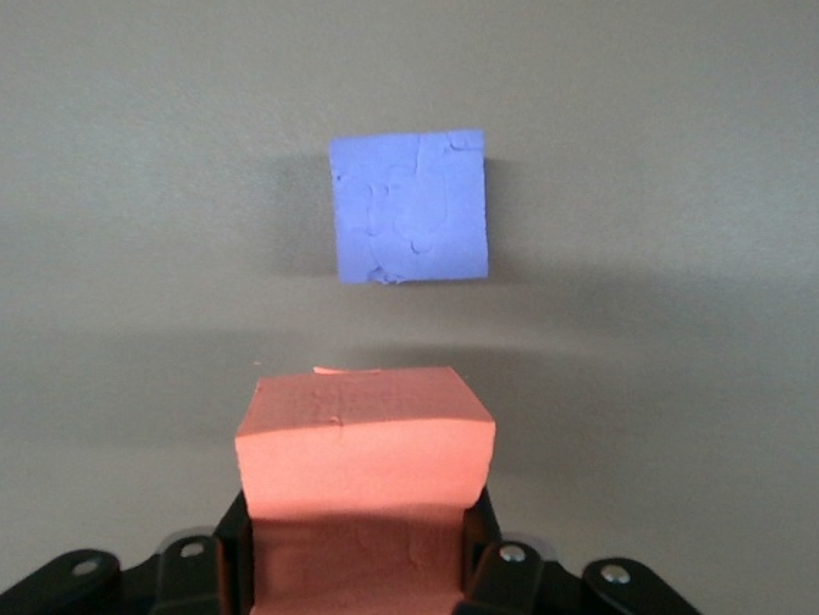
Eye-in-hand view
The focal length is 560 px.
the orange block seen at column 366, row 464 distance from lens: 0.131 m.
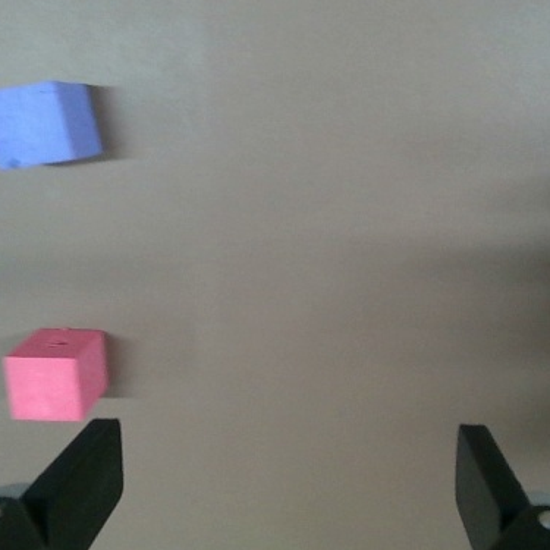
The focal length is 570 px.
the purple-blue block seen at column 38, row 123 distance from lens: 0.425 m.
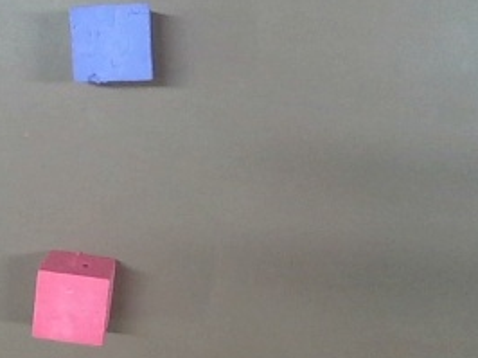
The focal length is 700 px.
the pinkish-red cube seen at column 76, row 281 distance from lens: 0.574 m.
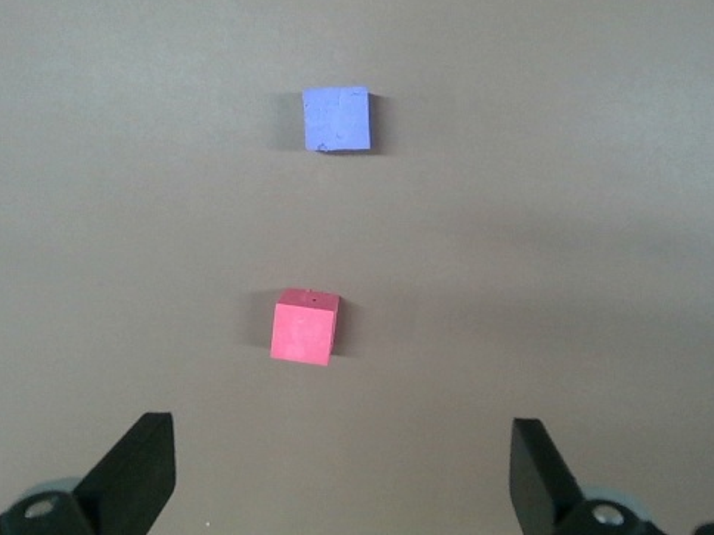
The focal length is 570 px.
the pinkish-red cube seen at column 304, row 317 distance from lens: 0.579 m.
